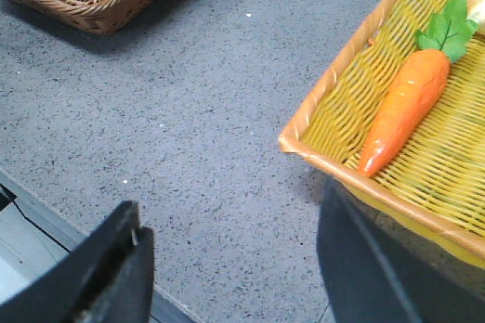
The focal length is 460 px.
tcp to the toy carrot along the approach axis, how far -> 25.8 centimetres.
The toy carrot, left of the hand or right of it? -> Right.
